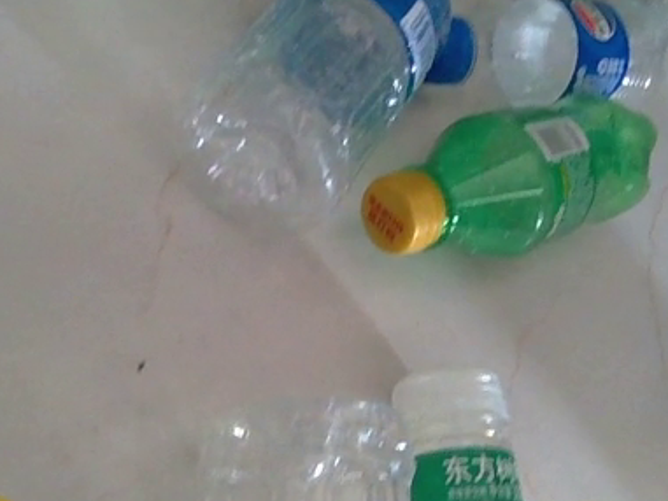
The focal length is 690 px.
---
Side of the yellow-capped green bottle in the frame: right.
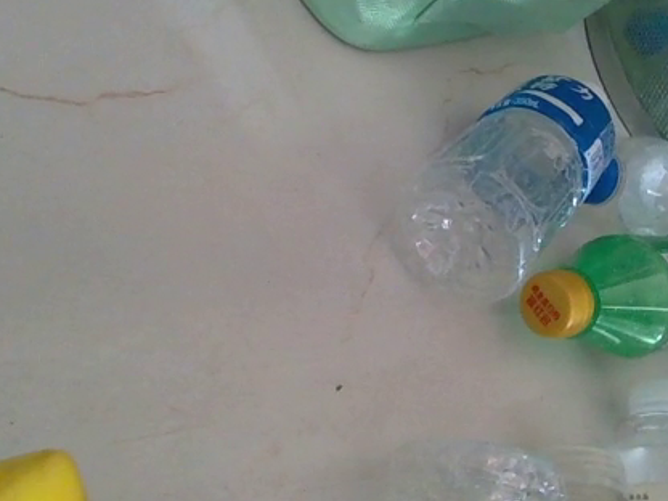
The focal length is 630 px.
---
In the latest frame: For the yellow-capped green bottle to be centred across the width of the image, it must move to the left.
